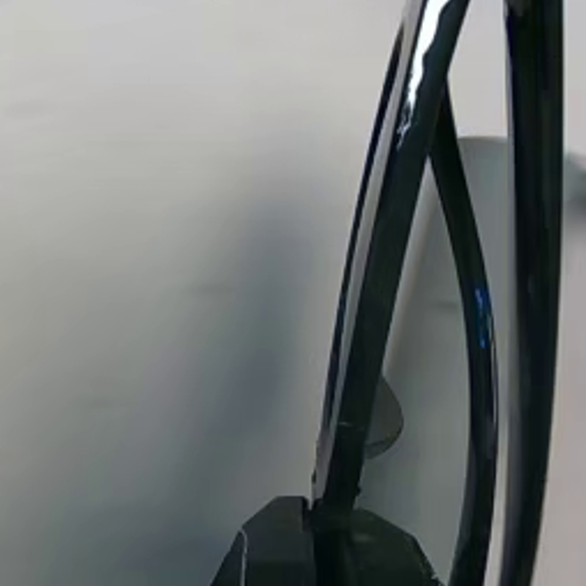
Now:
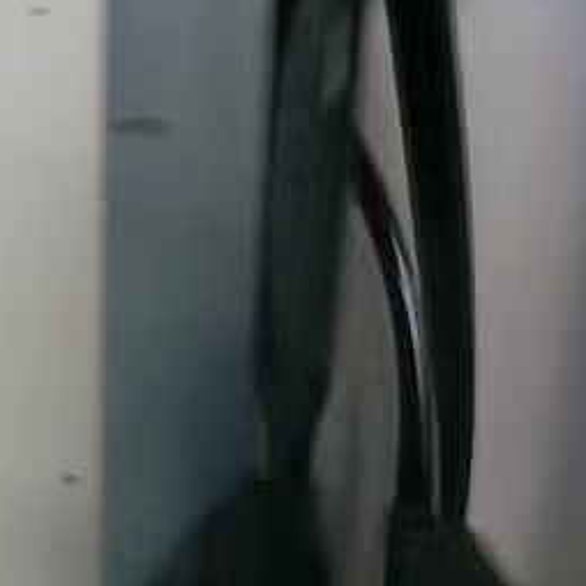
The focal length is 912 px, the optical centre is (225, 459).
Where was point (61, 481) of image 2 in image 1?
hidden
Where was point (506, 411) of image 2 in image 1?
out of view
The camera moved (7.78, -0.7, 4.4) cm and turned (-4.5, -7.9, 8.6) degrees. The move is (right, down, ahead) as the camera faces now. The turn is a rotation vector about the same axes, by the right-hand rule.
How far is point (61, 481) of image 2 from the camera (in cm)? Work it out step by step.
Match in image 1: hidden, so can't triangulate
Depth by eye ≈ 15.9 cm
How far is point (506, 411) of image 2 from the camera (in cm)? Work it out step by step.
Match in image 1: out of view, so can't triangulate
Depth by eye ≈ 17.6 cm
